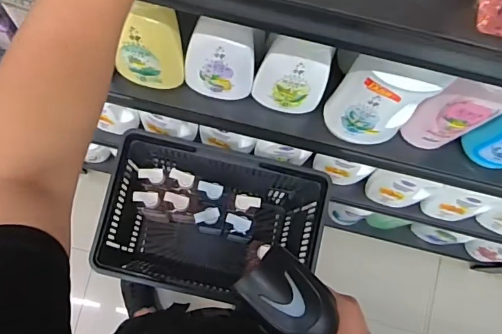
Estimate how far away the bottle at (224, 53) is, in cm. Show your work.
Edges: (219, 20), (220, 100)
True size ≈ 12.0 cm
Size in pixels = √((220 − 219)² + (100 − 20)²) = 80 px
Focal length ≈ 440 px
Depth = focal length × true size ÷ size in pixels = 440 × 12.0 ÷ 80 = 66.0 cm
